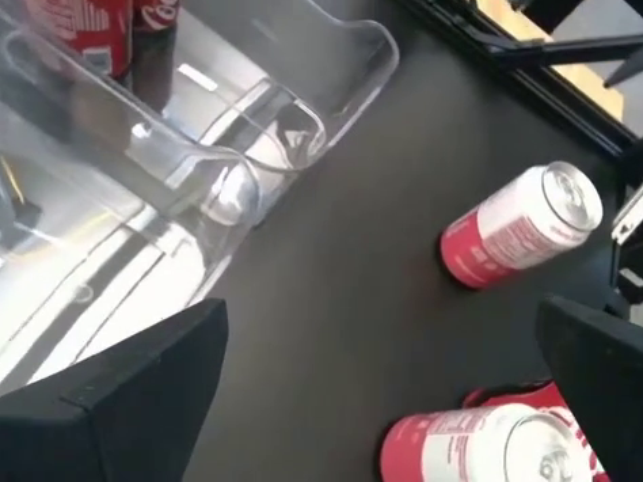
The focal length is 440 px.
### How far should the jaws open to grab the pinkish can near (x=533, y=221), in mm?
62 millimetres

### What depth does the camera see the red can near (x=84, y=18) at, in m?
0.27 metres

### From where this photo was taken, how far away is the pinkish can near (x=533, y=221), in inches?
12 inches

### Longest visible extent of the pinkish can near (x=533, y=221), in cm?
13 centimetres

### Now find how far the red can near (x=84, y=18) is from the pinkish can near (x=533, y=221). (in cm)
32 centimetres

